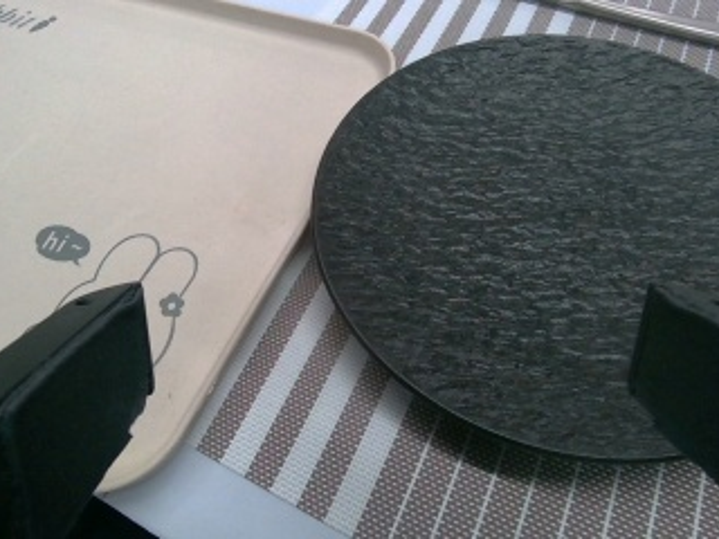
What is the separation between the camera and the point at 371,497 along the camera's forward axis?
0.178m

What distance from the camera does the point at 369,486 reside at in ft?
0.590

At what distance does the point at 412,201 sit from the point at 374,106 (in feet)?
0.183

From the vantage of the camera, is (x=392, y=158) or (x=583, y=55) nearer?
(x=392, y=158)

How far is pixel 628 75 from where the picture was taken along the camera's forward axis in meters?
0.244

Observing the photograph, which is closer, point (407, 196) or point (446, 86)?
point (407, 196)

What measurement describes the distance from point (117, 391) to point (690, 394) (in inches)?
3.65

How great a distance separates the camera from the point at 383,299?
0.194 m

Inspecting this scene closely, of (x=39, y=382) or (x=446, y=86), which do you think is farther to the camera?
(x=446, y=86)

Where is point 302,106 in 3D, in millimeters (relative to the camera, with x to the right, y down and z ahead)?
(-32, -92, 273)

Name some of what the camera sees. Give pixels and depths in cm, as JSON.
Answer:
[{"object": "knife", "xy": [677, 23], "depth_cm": 28.6}, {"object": "plate", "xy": [565, 225], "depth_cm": 21.5}, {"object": "tray", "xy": [37, 144], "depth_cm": 27.1}]

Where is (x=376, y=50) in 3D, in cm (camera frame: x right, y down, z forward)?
(0.9, -12.5, 27.9)

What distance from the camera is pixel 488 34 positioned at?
0.965ft

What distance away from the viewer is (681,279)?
20.0 cm

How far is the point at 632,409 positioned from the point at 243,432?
14.2cm

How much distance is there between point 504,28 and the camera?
296 millimetres

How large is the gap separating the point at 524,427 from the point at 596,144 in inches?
5.57

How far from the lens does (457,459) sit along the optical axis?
0.183 m
